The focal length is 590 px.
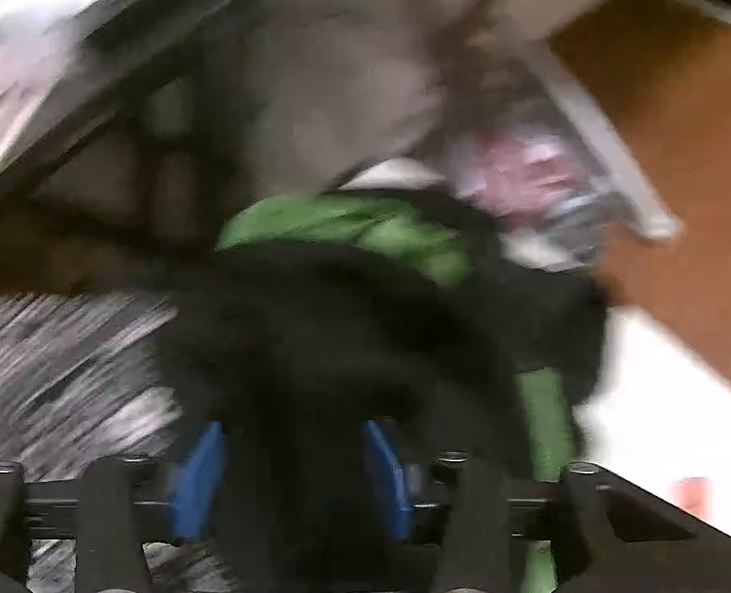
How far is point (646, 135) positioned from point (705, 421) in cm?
95.0

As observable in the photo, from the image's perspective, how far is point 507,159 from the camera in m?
0.861

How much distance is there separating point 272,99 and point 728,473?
2.333ft

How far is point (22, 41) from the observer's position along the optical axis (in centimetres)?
45.3

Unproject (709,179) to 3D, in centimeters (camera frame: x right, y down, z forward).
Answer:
(64.5, -21.0, 96.2)

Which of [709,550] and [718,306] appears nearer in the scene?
[709,550]

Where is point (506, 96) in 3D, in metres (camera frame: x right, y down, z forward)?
(0.238, -0.323, 0.923)

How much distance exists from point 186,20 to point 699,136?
1024 mm

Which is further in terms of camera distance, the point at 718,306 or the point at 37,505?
the point at 718,306

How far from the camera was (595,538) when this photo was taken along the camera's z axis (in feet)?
0.228

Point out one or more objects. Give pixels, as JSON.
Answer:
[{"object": "green garment", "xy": [385, 227]}]

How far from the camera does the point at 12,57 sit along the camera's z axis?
1.523ft

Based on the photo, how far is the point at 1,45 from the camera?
0.467 meters

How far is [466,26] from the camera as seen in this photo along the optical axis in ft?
3.087

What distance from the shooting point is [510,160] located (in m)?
0.860

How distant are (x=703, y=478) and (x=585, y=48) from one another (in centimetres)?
128.4

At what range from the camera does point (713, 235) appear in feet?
2.947
